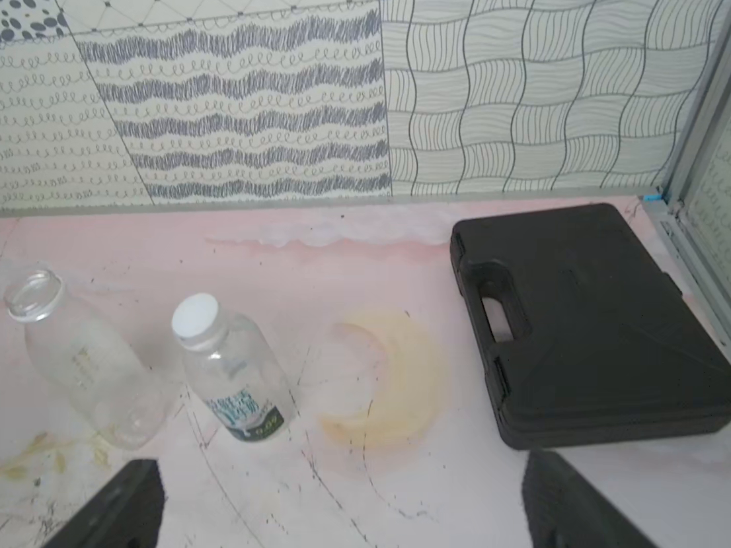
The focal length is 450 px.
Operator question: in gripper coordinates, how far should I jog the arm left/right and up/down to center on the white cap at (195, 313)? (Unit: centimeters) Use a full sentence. In the gripper frame, pointing the fingers straight at the white cap at (195, 313) calls for a shift of 11.3 centimeters left and 12.5 centimeters down.
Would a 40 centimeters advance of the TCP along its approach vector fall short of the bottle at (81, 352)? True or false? false
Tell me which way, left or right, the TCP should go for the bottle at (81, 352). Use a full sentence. The bottle at (81, 352) is positioned to the gripper's left.
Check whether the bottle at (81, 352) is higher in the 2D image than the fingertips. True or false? True.
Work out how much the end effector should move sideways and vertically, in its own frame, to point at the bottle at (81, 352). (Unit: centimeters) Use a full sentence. To center the bottle at (81, 352) on the tool axis, the gripper moves 21.3 centimeters left and 16.4 centimeters down.
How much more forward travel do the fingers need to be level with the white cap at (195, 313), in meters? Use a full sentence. The along-axis distance from the fingertips to the white cap at (195, 313) works out to 0.217 meters.
